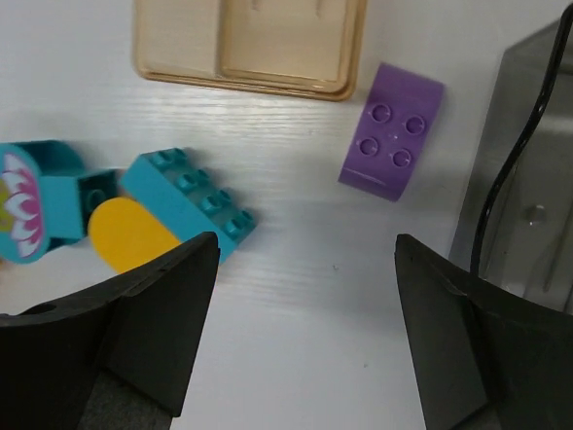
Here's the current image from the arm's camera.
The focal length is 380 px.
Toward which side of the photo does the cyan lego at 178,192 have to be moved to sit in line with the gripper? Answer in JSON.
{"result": "right"}
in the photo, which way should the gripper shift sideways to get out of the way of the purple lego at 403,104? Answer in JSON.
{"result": "left"}
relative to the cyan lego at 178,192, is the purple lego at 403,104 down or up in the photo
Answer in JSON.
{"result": "up"}
